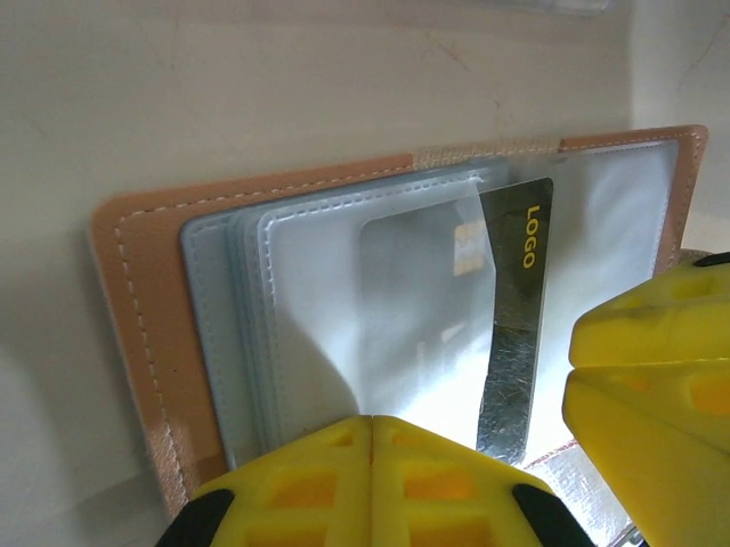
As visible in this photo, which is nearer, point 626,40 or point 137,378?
point 137,378

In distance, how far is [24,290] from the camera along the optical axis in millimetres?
63

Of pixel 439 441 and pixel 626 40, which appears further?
pixel 626 40

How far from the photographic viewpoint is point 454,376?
0.332ft

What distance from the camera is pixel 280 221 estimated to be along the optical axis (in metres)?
0.068

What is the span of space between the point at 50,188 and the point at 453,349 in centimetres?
7.8

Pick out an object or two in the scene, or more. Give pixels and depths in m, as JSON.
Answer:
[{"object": "dark card", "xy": [513, 331], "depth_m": 0.109}]

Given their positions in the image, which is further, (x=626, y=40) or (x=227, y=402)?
(x=626, y=40)

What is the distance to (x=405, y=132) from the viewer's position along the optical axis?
91 mm

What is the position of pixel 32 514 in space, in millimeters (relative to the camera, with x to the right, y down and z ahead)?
(-55, 40, 74)

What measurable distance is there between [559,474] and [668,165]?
127mm

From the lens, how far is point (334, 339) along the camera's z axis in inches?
3.11

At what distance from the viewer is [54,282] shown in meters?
0.065

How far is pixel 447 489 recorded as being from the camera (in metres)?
0.072

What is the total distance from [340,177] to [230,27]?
0.098 feet

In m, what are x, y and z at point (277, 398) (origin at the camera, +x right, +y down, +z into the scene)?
(-0.015, 0.022, 0.078)

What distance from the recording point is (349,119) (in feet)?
0.272

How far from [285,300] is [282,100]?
0.033 m
